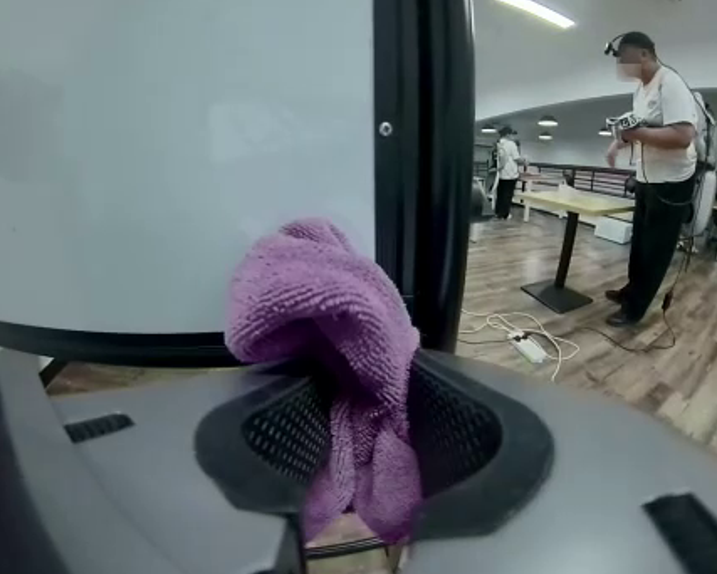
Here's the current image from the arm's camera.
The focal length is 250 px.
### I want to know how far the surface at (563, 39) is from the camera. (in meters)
1.878 meters

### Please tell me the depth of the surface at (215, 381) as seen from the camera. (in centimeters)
8.1 centimeters

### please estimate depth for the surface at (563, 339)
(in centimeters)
114.4 centimeters

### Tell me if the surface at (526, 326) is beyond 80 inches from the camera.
No

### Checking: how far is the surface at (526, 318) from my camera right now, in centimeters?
135.1 centimeters

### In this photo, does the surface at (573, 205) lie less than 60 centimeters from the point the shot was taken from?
No

